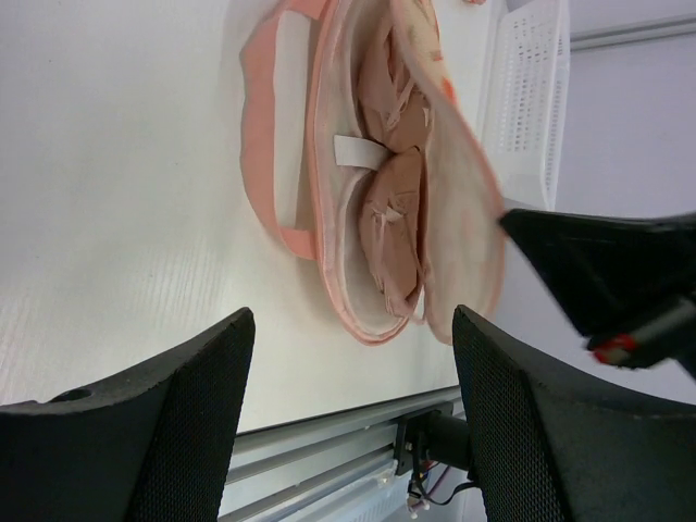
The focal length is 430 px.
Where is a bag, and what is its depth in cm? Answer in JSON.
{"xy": [342, 146], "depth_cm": 32.3}
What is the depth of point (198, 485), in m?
0.10
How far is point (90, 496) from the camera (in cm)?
6.2
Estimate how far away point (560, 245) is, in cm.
22.9
